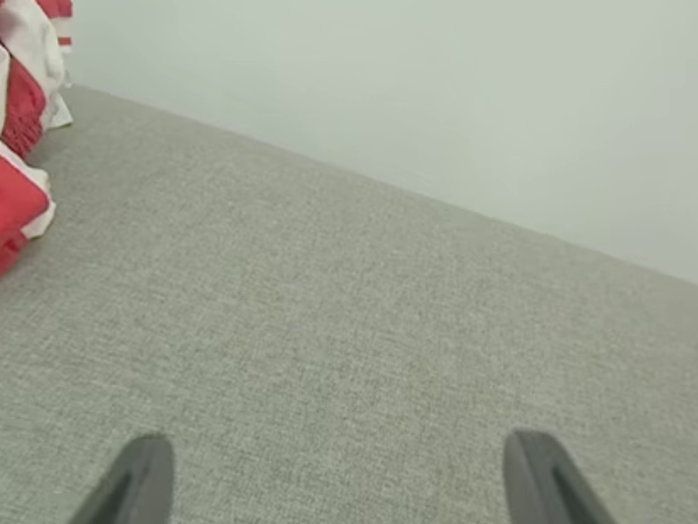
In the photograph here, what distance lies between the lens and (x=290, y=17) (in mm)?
615

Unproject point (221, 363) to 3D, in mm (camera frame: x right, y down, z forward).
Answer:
(-43, 34, 273)

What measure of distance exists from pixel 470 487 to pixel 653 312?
0.589ft

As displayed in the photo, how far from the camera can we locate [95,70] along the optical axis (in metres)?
0.651

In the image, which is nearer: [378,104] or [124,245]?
[124,245]

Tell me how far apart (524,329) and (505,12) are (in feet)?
1.038

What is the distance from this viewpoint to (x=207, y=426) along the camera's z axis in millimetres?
246

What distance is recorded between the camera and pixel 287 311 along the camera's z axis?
0.309 meters

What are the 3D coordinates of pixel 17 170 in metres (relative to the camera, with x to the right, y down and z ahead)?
(-0.111, -0.030, 0.284)

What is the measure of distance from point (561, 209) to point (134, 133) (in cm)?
33.2

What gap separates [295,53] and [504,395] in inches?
15.45

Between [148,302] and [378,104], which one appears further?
[378,104]

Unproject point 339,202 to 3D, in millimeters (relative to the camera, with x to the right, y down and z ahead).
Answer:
(-5, -27, 414)

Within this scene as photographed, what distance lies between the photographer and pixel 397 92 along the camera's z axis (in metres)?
0.621

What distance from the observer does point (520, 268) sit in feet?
1.311

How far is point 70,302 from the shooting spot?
28.4 centimetres

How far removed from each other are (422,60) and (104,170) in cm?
29.6

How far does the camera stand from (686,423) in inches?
12.13

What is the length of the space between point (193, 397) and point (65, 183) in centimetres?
14.7

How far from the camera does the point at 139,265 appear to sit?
12.37 inches
